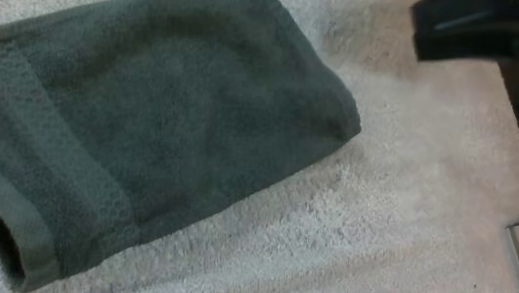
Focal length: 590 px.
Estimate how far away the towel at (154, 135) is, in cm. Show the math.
Physical size ≈ 14.3 cm
Opposite edges: (97, 3), (193, 223)
Apparent size = √((193 − 97)² + (223 − 3)²) = 240 px
Depth = focal length × physical size ÷ apparent size = 590 × 14.3 ÷ 240 = 35.2 cm
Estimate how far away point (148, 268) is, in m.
0.353
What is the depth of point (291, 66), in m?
0.425
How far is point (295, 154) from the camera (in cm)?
41.5
